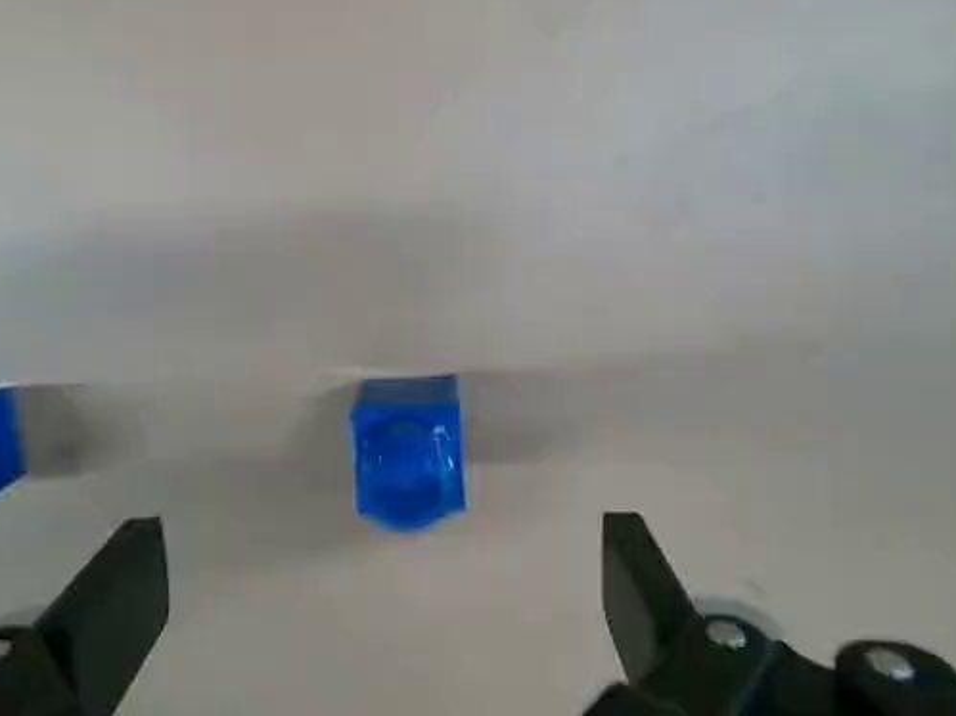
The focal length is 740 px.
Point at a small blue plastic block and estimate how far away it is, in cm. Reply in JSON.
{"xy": [405, 418], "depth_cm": 22.8}
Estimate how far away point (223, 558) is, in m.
0.265
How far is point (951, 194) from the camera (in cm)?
25.3
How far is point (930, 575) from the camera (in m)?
0.262
